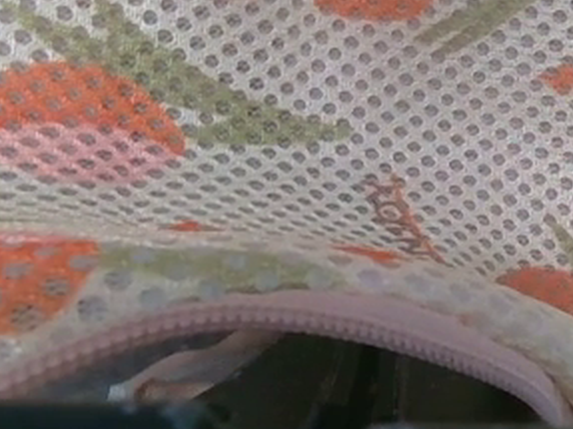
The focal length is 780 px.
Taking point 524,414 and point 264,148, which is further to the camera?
point 264,148

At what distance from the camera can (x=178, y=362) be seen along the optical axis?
0.362 ft

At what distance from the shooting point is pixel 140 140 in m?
0.120

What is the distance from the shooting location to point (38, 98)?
0.385 ft

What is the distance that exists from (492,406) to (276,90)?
0.205 feet

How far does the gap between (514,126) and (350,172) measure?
0.028m

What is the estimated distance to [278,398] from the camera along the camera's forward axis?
0.083 metres

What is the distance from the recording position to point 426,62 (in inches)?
4.84

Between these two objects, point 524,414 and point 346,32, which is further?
point 346,32

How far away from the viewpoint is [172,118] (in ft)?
0.395

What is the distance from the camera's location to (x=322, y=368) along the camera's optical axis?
0.302ft

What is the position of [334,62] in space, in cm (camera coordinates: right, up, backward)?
(0.8, 2.4, -12.2)

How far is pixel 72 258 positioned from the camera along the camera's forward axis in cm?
10.7

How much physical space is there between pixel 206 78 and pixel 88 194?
24 millimetres

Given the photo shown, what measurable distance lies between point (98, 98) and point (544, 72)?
0.228ft

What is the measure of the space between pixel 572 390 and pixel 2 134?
8.8 cm

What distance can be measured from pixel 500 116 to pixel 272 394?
6.4 centimetres

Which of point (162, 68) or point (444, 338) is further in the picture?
point (162, 68)

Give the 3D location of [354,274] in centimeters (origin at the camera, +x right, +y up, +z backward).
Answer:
(0.9, -0.8, -10.7)

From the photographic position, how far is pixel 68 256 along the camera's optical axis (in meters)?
0.108

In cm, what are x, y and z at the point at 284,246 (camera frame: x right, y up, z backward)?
(0.0, -0.4, -11.1)
